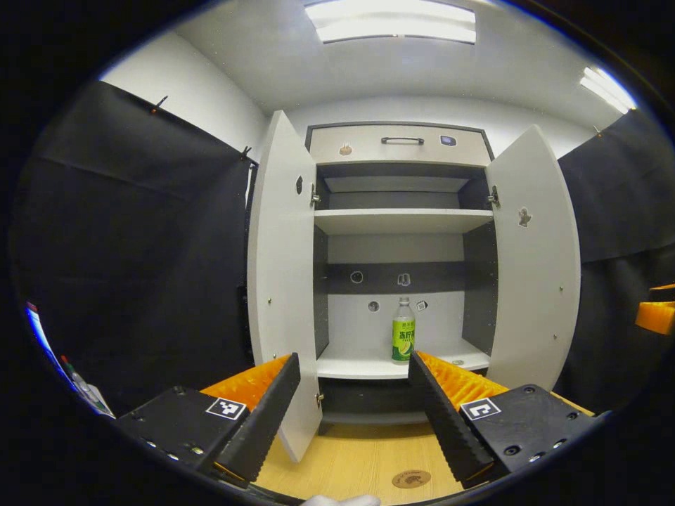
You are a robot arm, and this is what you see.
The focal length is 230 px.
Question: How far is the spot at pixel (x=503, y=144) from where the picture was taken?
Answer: About 128.5cm

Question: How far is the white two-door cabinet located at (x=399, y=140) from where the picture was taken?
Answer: About 49.5cm

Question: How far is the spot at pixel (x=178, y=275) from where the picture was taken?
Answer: About 72.6cm

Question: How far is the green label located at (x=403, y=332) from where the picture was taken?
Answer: About 50.4cm

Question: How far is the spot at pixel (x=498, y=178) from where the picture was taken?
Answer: About 40.2cm

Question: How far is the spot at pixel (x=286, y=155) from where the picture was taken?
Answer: About 33.3cm

